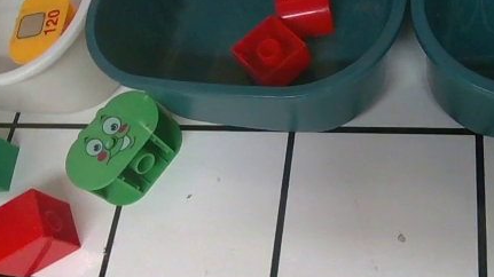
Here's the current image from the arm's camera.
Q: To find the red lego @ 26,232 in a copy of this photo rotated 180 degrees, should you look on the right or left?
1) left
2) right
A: 2)
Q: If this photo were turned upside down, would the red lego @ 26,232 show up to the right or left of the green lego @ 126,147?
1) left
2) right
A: 2)
